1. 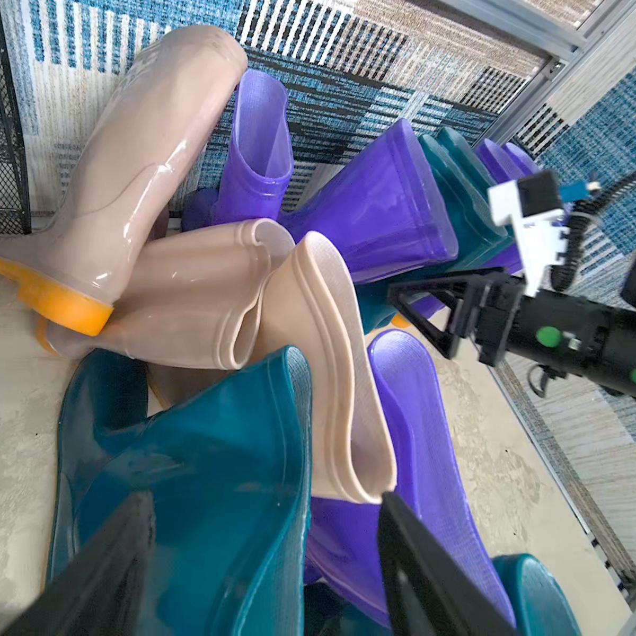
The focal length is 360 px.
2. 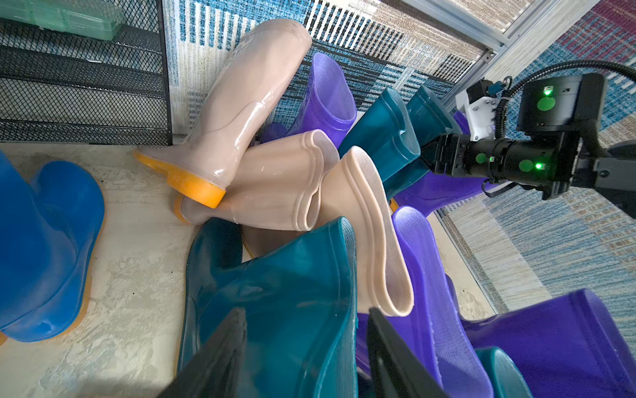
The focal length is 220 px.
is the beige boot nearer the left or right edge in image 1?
left
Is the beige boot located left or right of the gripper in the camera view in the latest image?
left
